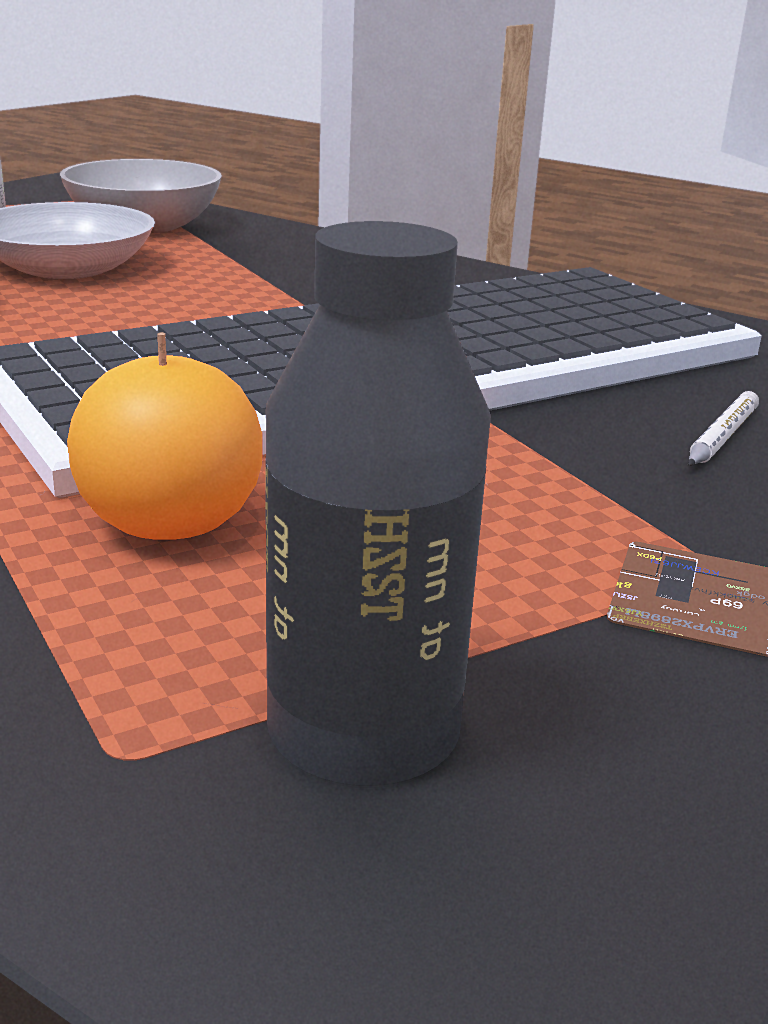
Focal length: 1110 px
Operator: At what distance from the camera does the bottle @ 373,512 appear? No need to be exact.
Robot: 9 inches
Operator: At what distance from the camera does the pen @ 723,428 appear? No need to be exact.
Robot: 18 inches
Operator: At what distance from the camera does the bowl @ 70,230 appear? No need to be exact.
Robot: 27 inches
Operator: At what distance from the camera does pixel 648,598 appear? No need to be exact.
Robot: 14 inches
